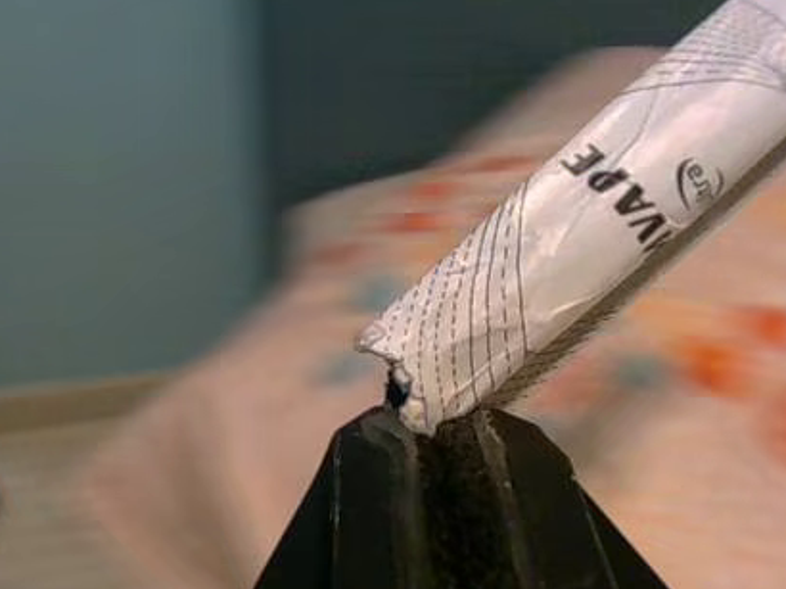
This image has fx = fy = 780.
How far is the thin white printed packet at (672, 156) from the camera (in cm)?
9.9
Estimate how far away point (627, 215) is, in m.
0.095
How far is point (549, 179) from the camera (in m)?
0.100
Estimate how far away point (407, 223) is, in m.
0.418
